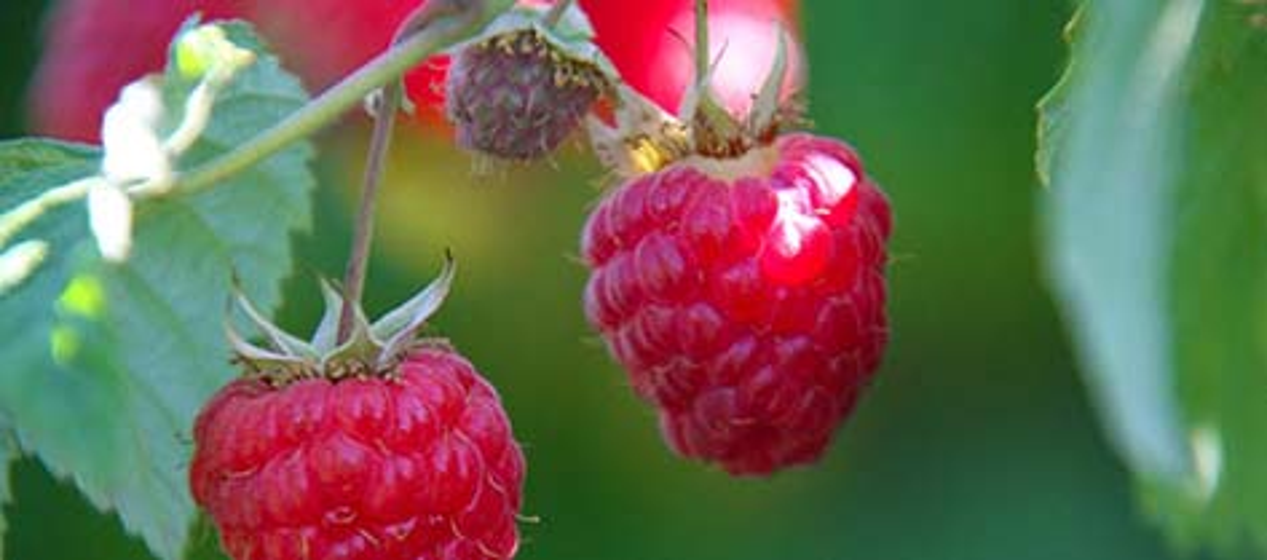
Q: Can you measure the green stem near 314,113 to the red raspberry near 746,296? No need to be exact. Write numbers in words.
A: Five centimetres
Q: How far back from the lens is the point at 483,459? No need to be exact. Write numbers in words.
A: Thirty-two centimetres
Q: Let me know the depth of the green stem near 314,113. No need to be exact. Write numbers in words.
A: Twenty-nine centimetres
Q: So is the green calyx near 328,346 further from the camera than 63 centimetres, would you say?
A: Nope
Q: How far away from the viewer does the dark purple raspberry near 518,95 sit? No need to be exact. Write numbers in words.
A: Thirty-three centimetres
Q: Can you tell if the red raspberry near 746,296 is more than 20 centimetres away from the camera?
A: Yep
Q: how far away is the dark purple raspberry near 518,95 from the raspberry stem near 368,207
No need to be exact. Write numbers in words.
A: Two centimetres
Q: What depth does the camera see the raspberry stem near 368,207 at? No need to be exact. Write numbers in words.
A: Thirty-one centimetres
